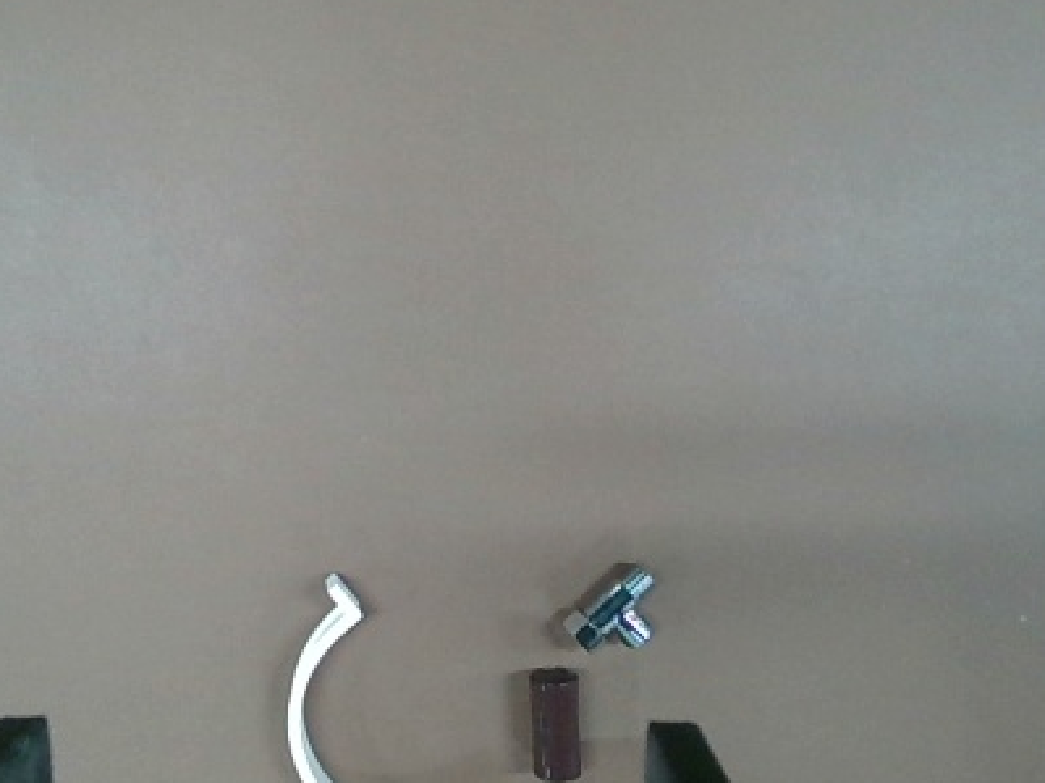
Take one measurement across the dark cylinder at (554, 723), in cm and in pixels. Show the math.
Physical size ≈ 6.6 cm
Edge pixels: (553, 668), (557, 781)
Apparent size = √((557 - 553)² + (781 - 668)²) = 113 px
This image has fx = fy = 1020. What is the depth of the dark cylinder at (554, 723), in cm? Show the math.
Depth = focal length × physical size / apparent size = 1020 × 6.6 / 113 = 59.6 cm
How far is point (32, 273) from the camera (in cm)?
59.4
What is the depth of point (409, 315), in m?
0.605
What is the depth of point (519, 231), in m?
0.605
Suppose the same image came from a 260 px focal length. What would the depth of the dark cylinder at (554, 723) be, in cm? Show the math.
Depth = focal length × physical size / apparent size = 260 × 6.6 / 113 = 15.2 cm
